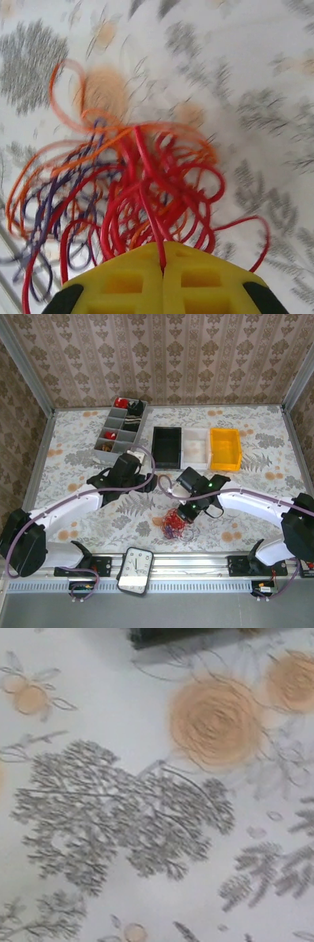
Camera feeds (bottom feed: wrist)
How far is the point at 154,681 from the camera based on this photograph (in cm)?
22.7

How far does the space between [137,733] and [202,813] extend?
0.141ft

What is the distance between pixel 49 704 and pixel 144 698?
3.9 centimetres

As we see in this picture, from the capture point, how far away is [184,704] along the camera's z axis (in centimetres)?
22.6

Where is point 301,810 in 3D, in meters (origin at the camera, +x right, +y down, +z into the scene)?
(0.061, 0.011, 0.220)

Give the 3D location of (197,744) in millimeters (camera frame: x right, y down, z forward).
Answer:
(17, -17, 223)

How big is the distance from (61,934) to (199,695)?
0.11m

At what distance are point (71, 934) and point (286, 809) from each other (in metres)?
0.10

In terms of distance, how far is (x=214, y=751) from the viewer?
8.77 inches

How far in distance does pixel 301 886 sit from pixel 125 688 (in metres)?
0.11

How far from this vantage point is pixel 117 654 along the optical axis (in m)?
0.23

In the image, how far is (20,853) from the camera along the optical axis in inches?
8.31

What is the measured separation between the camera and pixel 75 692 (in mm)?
224

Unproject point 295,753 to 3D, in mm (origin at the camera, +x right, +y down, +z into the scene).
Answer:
(60, -14, 224)

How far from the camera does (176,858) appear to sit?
21.4 centimetres

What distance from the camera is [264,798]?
220 mm

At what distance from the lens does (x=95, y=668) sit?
0.742ft

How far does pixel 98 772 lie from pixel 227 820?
5.6 cm
